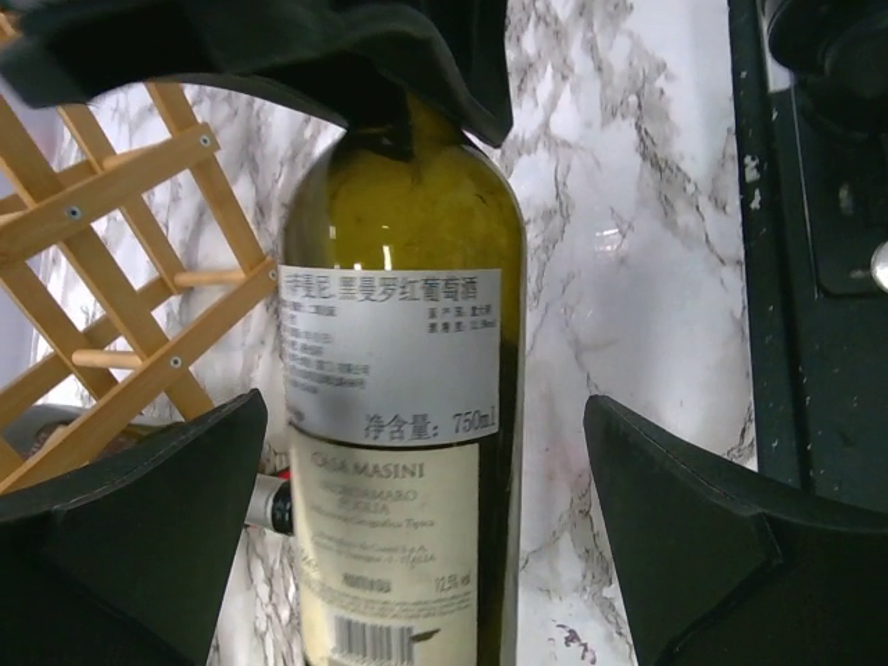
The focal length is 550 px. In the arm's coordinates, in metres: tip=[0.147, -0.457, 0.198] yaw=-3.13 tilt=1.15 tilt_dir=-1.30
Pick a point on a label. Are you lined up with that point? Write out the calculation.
Label: at (386, 519)
Spot straight below the gripper: (424, 408)
Offset right in the picture ≈ -0.009 m
Offset up in the picture ≈ -0.029 m
Picture right, in the arm's axes = (cos(yaw), sin(yaw)) = (cos(-3.13), sin(-3.13)) = (-1.000, -0.012)
Picture up, in the arm's axes = (-sin(yaw), cos(yaw)) = (0.012, -1.000)
Move = offset right × picture right + offset up × picture up = -0.009 × (-1.000, -0.012) + (-0.029) × (0.012, -1.000) = (0.009, 0.029) m
New position = tip + move = (0.147, -0.457) + (0.009, 0.029) = (0.156, -0.428) m
Length of the move = √(0.009² + 0.029²) = 0.030 m
Lined up (within 0.02 m)? 0.030 ≥ 0.02, so no
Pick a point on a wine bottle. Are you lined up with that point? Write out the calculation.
Wine bottle: at (403, 267)
Spot straight below the gripper: (424, 408)
Offset right in the picture ≈ 0.006 m (as if seen from straight overhead; perspective puts the point's pixel left of the landing spot)
Offset up in the picture ≈ 0.034 m
Picture right, in the arm's axes = (cos(yaw), sin(yaw)) = (cos(-3.13), sin(-3.13)) = (-1.000, -0.012)
Picture up, in the arm's axes = (-sin(yaw), cos(yaw)) = (0.012, -1.000)
Move = offset right × picture right + offset up × picture up = 0.006 × (-1.000, -0.012) + 0.034 × (0.012, -1.000) = (-0.006, -0.034) m
New position = tip + move = (0.147, -0.457) + (-0.006, -0.034) = (0.141, -0.491) m
Length of the move = √((-0.006)² + (-0.034)²) = 0.035 m
Lined up (within 0.02 m)? 0.035 ≥ 0.02, so no
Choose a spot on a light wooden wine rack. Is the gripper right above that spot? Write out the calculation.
Light wooden wine rack: at (57, 207)
Spot straight below the gripper: (424, 408)
Offset right in the picture ≈ -0.234 m
Offset up in the picture ≈ 0.117 m
Picture right, in the arm's axes = (cos(yaw), sin(yaw)) = (cos(-3.13), sin(-3.13)) = (-1.000, -0.012)
Picture up, in the arm's axes = (-sin(yaw), cos(yaw)) = (0.012, -1.000)
Move = offset right × picture right + offset up × picture up = -0.234 × (-1.000, -0.012) + 0.117 × (0.012, -1.000) = (0.235, -0.114) m
New position = tip + move = (0.147, -0.457) + (0.235, -0.114) = (0.382, -0.571) m
Length of the move = √(0.235² + (-0.114)²) = 0.261 m
Lined up (within 0.02 m)? 0.261 ≥ 0.02, so no
